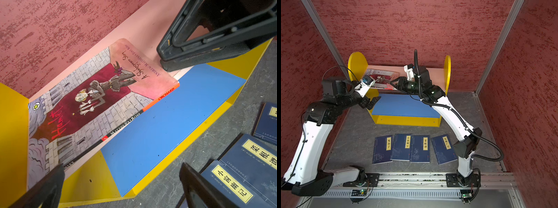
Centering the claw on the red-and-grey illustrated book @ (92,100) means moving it 40 millimeters left and 17 millimeters up.
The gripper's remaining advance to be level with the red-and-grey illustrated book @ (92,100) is 87 millimeters.
